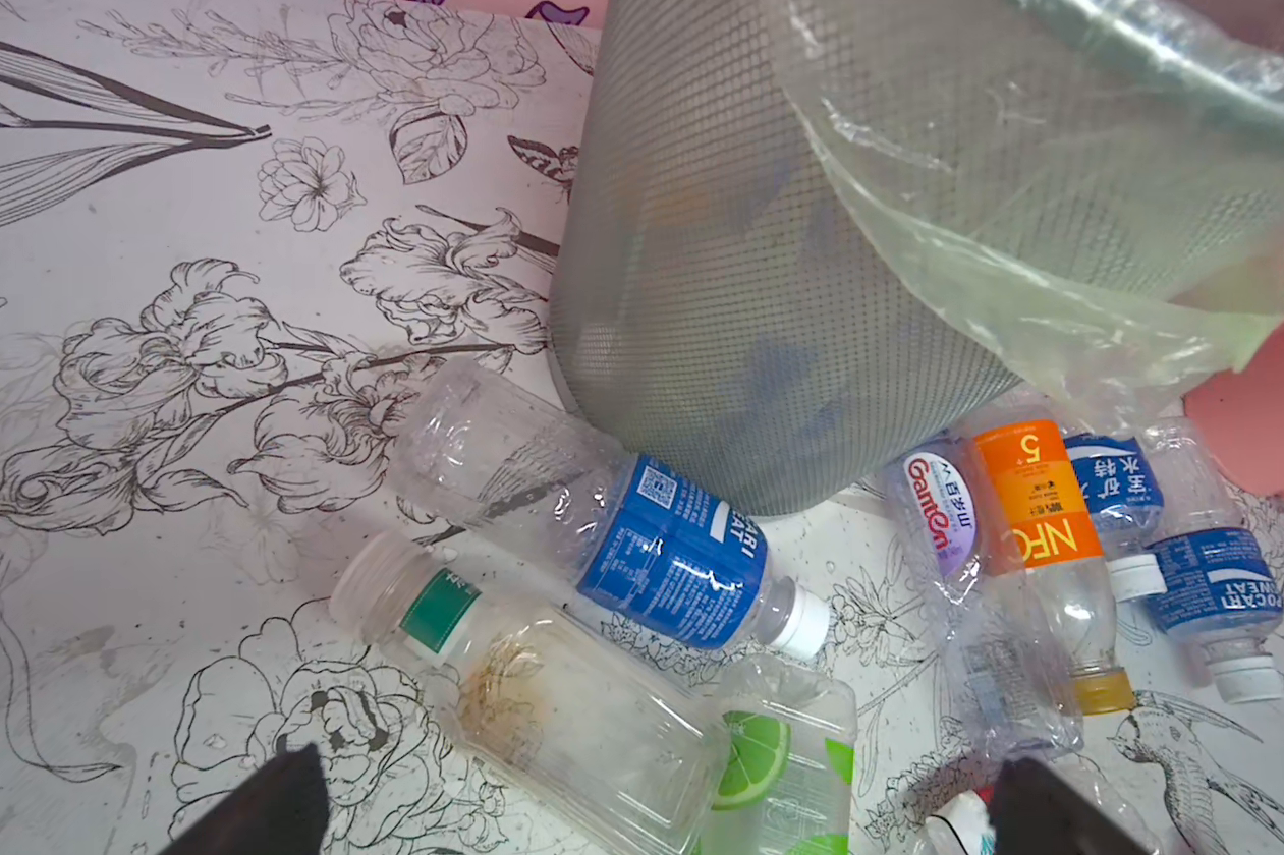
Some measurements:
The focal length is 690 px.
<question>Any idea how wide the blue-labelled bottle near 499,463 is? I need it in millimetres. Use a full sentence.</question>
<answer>The width of the blue-labelled bottle near 499,463 is 63 mm.</answer>
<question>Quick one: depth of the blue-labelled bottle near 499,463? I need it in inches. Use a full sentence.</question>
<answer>The depth of the blue-labelled bottle near 499,463 is 13.8 in.</answer>
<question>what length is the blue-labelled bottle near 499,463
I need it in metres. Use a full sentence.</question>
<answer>At its longest, the blue-labelled bottle near 499,463 measures roughly 0.229 m.</answer>
